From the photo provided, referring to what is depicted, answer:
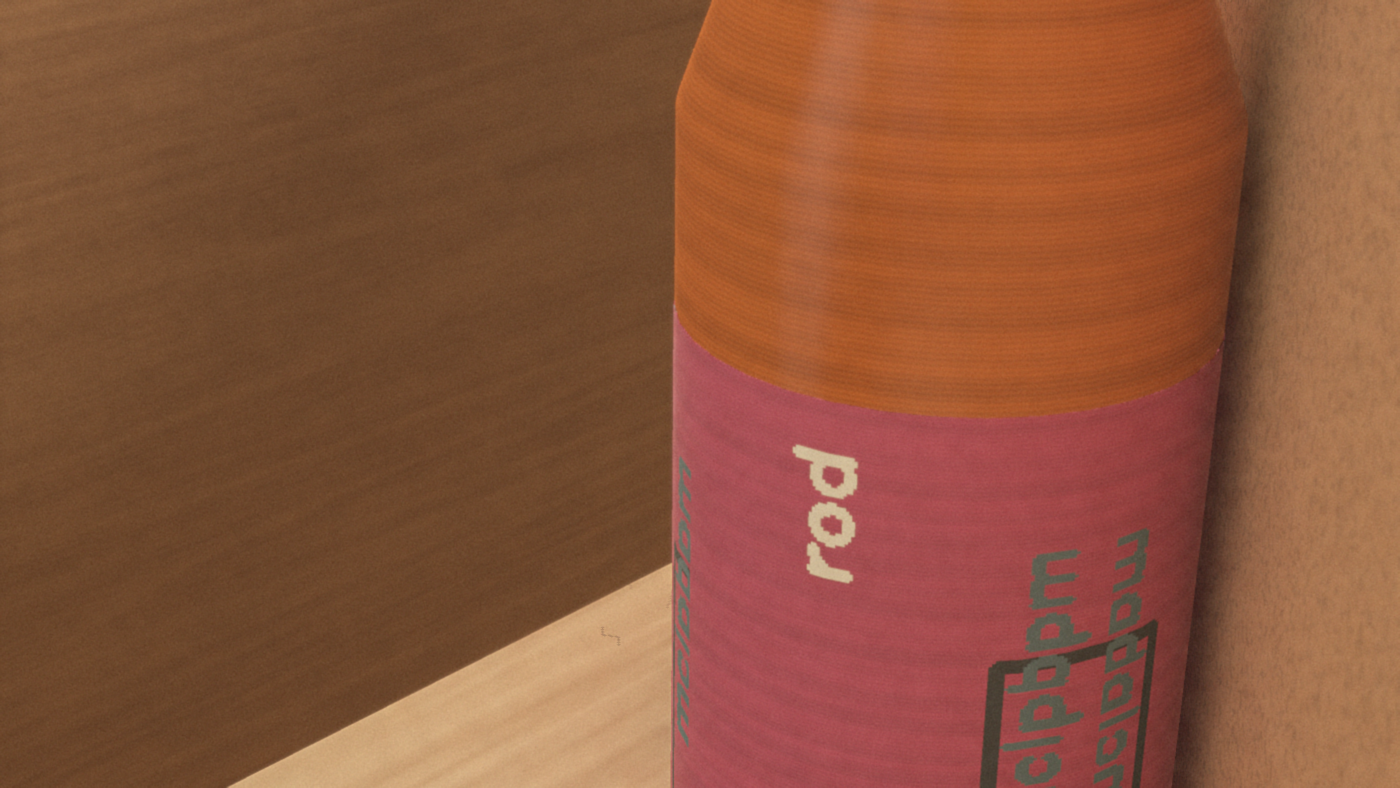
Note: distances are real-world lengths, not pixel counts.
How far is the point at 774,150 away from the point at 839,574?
4.4 centimetres

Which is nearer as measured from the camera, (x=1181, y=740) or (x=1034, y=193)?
(x=1034, y=193)

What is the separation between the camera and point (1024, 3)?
20.3 centimetres

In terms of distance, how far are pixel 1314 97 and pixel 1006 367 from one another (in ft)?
0.125

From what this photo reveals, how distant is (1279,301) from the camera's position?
0.697 ft

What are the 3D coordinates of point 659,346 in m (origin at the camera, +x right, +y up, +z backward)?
(-0.016, 0.019, -0.874)

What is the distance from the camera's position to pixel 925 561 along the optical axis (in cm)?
22.0

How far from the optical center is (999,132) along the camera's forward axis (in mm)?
204

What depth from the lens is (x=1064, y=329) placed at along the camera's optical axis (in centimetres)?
21.1

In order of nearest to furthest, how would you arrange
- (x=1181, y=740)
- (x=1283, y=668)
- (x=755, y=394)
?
(x=1283, y=668)
(x=755, y=394)
(x=1181, y=740)

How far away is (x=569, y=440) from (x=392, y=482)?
8.9cm

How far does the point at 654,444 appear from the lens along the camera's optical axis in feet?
2.919

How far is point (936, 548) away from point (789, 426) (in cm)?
1.9

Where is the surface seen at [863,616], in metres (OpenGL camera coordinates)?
(0.017, -0.023, -0.225)

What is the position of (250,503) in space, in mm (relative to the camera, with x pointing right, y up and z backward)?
(-152, -37, -738)

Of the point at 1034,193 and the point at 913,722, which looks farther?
the point at 913,722

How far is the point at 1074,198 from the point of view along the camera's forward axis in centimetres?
20.6

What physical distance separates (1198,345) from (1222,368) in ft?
0.081

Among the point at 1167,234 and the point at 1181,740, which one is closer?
the point at 1167,234

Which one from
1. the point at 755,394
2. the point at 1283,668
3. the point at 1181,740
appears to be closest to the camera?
the point at 1283,668

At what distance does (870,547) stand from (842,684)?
0.017 m

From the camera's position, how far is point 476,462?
0.814 metres

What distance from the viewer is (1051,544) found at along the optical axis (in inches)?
8.69
